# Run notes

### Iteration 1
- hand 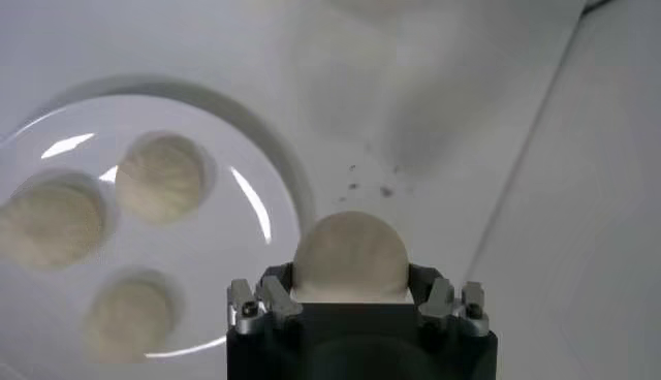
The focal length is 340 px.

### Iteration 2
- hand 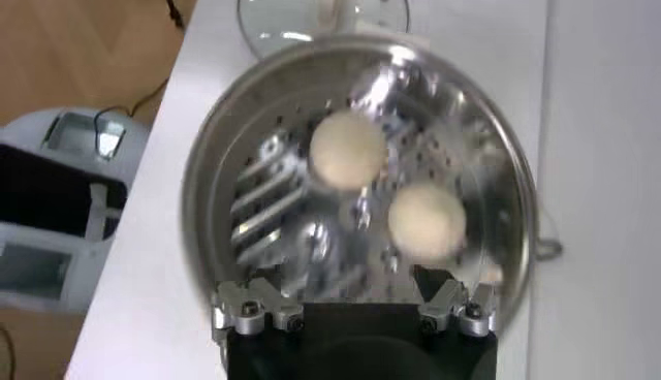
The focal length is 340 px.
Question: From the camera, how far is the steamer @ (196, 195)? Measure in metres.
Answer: 0.275 m

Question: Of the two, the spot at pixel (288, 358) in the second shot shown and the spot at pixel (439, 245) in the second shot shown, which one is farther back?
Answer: the spot at pixel (439, 245) in the second shot shown

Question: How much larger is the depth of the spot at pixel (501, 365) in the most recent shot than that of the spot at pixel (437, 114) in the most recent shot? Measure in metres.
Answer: 0.104 m

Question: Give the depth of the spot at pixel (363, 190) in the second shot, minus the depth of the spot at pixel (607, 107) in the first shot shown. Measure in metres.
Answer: -0.157 m

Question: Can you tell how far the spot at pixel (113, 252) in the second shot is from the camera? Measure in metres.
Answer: 0.445 m

